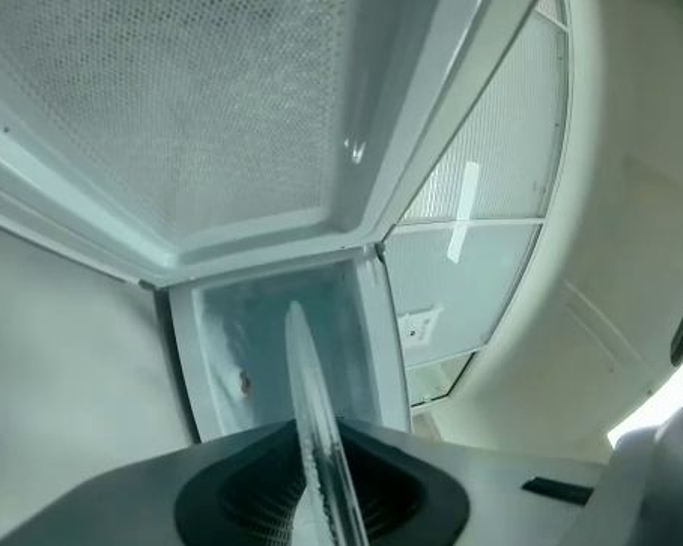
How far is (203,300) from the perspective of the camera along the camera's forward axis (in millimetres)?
216

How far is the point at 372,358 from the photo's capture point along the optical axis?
9.04 inches

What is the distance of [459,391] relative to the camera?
81.44 inches

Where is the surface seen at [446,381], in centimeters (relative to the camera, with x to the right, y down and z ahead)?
(105.7, 102.7, 200.5)

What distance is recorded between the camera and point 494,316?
4.986ft

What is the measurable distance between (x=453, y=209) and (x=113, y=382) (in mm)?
1166

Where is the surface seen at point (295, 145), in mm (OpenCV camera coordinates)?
(-22, -68, 113)

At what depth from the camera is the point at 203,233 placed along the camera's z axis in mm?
155

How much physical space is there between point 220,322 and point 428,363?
1713mm

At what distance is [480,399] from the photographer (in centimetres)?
221.7

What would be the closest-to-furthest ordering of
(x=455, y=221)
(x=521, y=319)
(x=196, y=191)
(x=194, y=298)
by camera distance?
(x=196, y=191)
(x=194, y=298)
(x=455, y=221)
(x=521, y=319)

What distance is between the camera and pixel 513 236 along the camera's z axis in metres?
1.173

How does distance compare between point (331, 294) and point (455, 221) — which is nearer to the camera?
point (331, 294)

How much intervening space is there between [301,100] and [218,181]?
6.6cm

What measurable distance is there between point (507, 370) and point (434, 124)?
294.3 cm

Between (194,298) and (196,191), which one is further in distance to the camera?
(194,298)

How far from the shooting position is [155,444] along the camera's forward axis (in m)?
0.133
